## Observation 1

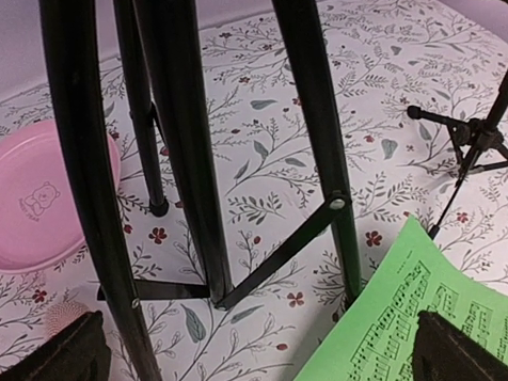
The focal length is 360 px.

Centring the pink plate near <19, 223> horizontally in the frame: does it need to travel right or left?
Right.

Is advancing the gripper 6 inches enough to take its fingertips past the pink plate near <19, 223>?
No.

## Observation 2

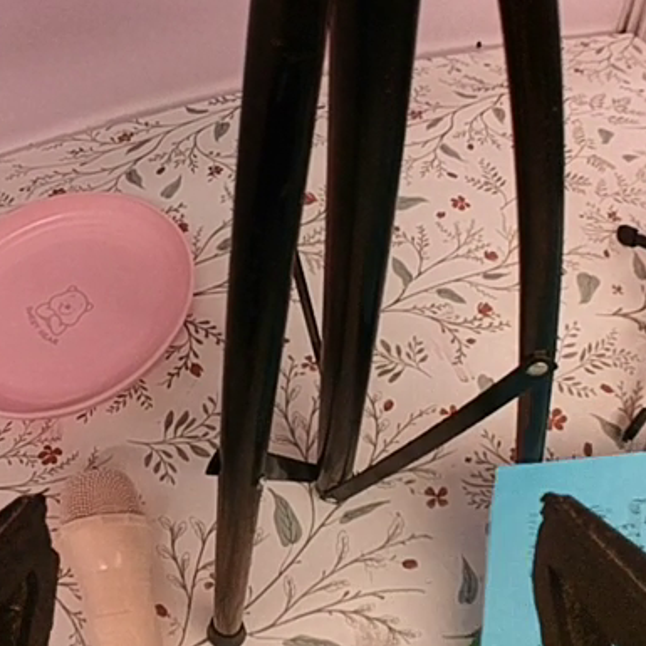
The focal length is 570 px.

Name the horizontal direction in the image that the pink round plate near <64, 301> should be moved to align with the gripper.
Right.

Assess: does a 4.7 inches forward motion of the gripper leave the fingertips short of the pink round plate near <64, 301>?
Yes.

